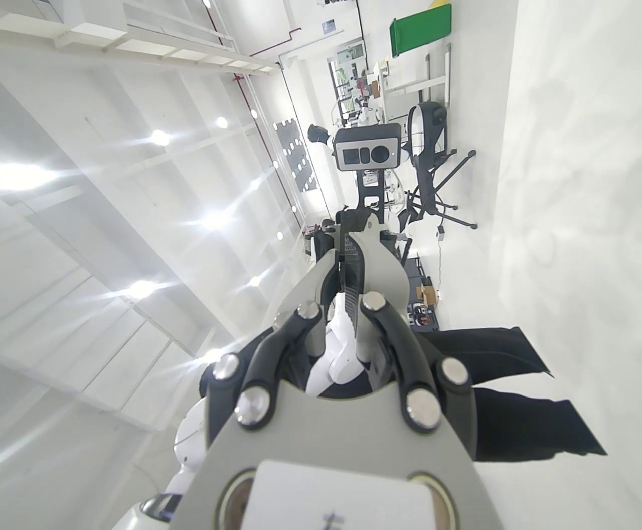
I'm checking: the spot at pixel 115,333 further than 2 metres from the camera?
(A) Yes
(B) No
A
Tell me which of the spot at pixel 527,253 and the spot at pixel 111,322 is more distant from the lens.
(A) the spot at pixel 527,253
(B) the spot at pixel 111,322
B
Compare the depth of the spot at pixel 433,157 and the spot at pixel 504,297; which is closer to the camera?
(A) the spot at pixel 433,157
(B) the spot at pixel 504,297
B
